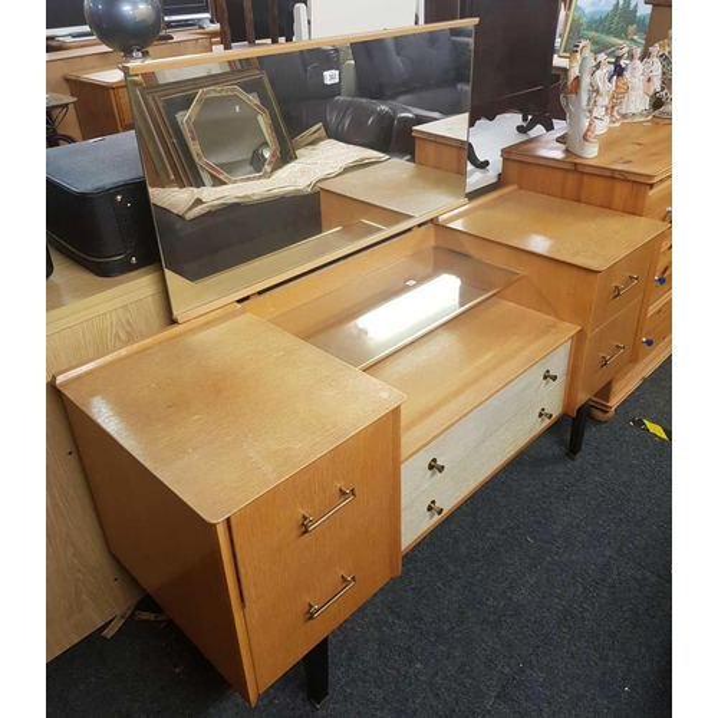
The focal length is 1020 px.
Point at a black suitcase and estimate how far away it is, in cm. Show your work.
Position in the image: (101, 206)
Edges: (84, 141), (119, 273)
Apparent size = sqrt((119 - 84)**2 + (273 - 141)**2) = 137 px
Real size ~ 26.0 cm
Distance from the camera = focal length * real size / apparent size = 1020 * 26.0 / 137 = 193.6 cm
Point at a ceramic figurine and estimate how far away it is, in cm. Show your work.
Position in the image: (580, 109)
Edges: (580, 155), (585, 42)
Apparent size = sqrt((585 - 580)**2 + (155 - 42)**2) = 113 px
Real size ~ 28.6 cm
Distance from the camera = focal length * real size / apparent size = 1020 * 28.6 / 113 = 258.2 cm
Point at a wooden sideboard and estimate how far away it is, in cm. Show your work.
Position in the image: (68, 490)
Edges: (71, 645), (99, 277)
Apparent size = sqrt((99 - 71)**2 + (645 - 277)**2) = 369 px
Real size ~ 71.2 cm
Distance from the camera = focal length * real size / apparent size = 1020 * 71.2 / 369 = 196.8 cm
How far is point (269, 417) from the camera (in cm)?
175.9
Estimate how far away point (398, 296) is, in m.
2.331
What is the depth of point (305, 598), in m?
1.779
